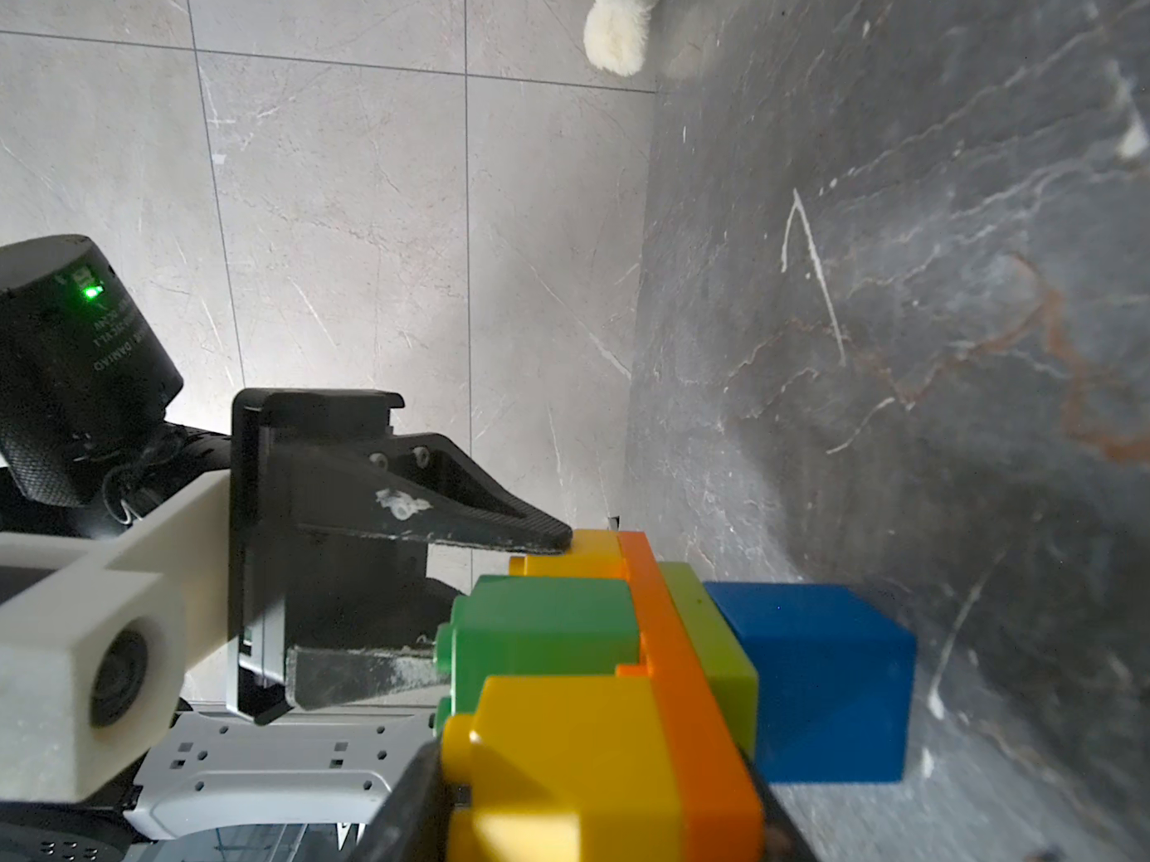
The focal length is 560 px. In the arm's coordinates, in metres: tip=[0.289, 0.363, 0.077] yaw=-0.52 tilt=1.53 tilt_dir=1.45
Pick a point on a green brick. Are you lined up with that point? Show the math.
Green brick: at (730, 673)
Where the gripper would land if lowered vertically: (985, 786)
Offset right in the picture ~ 0.008 m, after correcting for the viewing angle (in raw pixels, the point is left of the landing spot)
Offset up in the picture ~ 0.014 m
Picture right, in the arm's axes = (cos(yaw), sin(yaw)) = (cos(-0.52), sin(-0.52)) = (0.868, -0.497)
Picture up, in the arm's axes = (-sin(yaw), cos(yaw)) = (0.497, 0.868)
Move = offset right * picture right + offset up * picture up = 0.008 * (0.868, -0.497) + 0.014 * (0.497, 0.868) = (0.014, 0.008) m
Target = tip + move = (0.289, 0.363) + (0.014, 0.008) = (0.303, 0.371) m
Length of the move = sqrt(0.014**2 + 0.008**2) = 0.016 m
Lined up (within 0.02 m)? 0.016 < 0.02, so yes
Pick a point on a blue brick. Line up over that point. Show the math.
Blue brick: at (830, 652)
Where the gripper would land if lowered vertically: (985, 786)
Offset right in the picture ~ -0.007 m
Offset up in the picture ~ 0.025 m
Picture right, in the arm's axes = (cos(yaw), sin(yaw)) = (cos(-0.52), sin(-0.52)) = (0.868, -0.497)
Picture up, in the arm's axes = (-sin(yaw), cos(yaw)) = (0.497, 0.868)
Move = offset right * picture right + offset up * picture up = -0.007 * (0.868, -0.497) + 0.025 * (0.497, 0.868) = (0.006, 0.025) m
Target = tip + move = (0.289, 0.363) + (0.006, 0.025) = (0.295, 0.388) m
Length of the move = sqrt(0.006**2 + 0.025**2) = 0.026 m
Lined up to begin with (within 0.02 m)? 0.026 >= 0.02, so no
